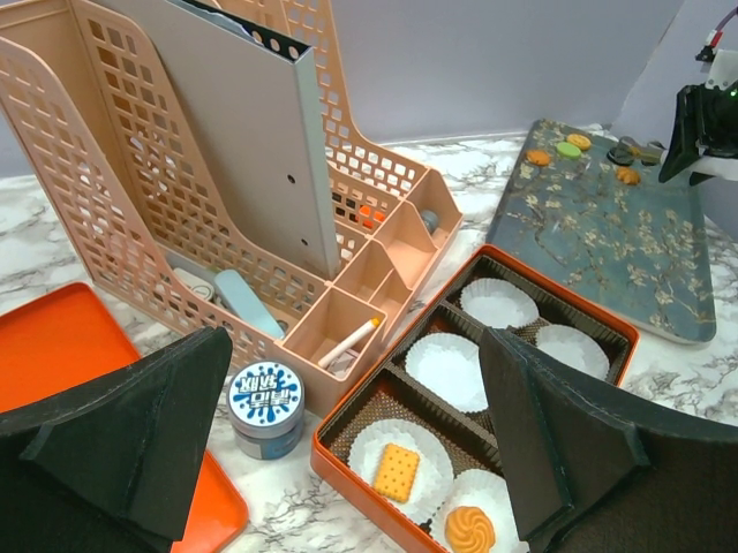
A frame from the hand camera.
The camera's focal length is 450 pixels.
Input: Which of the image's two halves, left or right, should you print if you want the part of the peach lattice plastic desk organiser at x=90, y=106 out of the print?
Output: Right.
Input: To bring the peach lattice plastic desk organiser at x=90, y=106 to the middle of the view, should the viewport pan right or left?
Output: Left.
